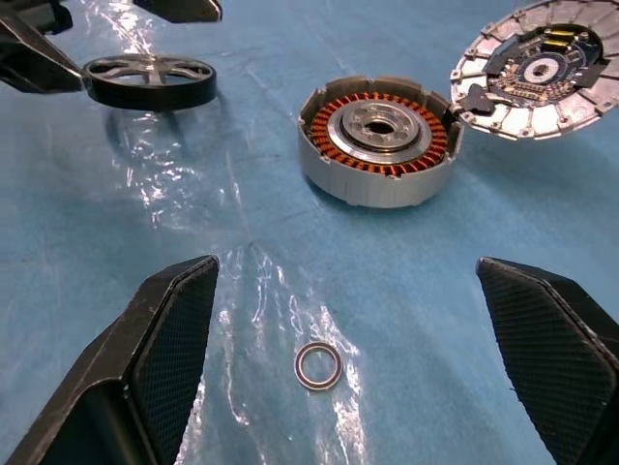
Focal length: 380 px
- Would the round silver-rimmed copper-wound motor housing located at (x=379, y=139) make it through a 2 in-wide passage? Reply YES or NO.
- NO
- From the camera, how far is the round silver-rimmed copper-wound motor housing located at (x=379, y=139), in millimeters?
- approx. 209 mm
